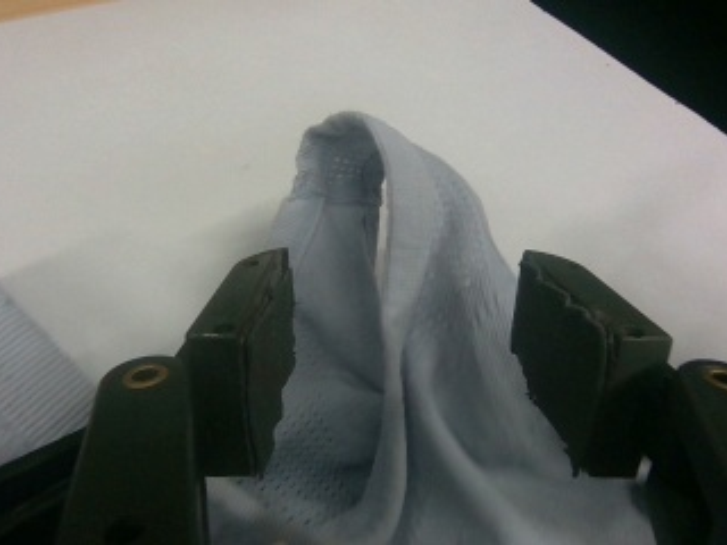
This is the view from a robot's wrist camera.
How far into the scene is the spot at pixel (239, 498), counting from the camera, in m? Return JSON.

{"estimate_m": 0.124}

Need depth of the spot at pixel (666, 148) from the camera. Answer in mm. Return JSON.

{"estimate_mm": 327}

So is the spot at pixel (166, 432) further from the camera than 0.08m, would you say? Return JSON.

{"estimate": false}

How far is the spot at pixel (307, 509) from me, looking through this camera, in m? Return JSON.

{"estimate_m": 0.125}

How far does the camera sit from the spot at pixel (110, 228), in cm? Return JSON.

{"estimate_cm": 20.0}

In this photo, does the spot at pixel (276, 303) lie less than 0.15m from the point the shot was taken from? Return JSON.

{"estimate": true}

